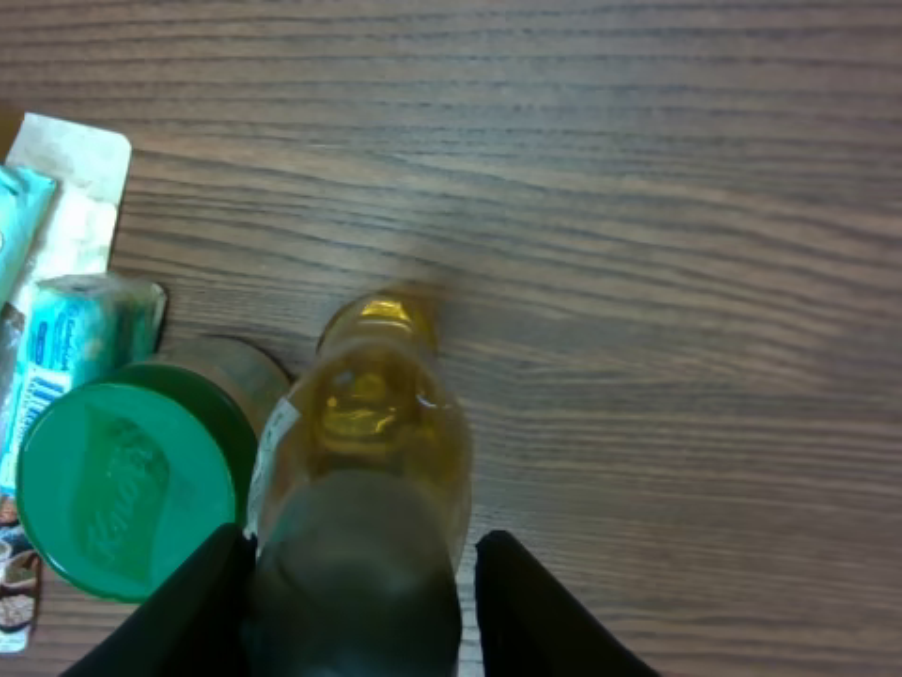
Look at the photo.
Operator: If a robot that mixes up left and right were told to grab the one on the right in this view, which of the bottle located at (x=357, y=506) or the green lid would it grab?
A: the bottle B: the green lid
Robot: B
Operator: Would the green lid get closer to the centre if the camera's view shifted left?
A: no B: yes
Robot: B
